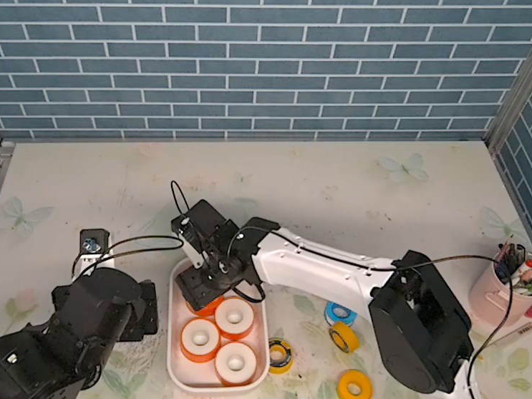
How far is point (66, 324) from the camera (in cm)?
53.3
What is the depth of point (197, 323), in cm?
91.8
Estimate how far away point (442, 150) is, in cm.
123.7
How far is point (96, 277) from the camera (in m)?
0.548
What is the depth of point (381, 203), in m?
1.131
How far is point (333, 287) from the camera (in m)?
0.597
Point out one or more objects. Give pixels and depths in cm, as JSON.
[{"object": "yellow orange tape roll", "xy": [354, 388], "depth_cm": 87.4}, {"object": "yellow black tape roll", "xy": [280, 352], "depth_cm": 90.8}, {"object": "large orange white tape roll", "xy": [200, 338], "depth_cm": 91.9}]
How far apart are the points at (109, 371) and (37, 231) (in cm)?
34.3
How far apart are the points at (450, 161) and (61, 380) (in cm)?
102.2
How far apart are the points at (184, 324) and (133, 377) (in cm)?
12.1
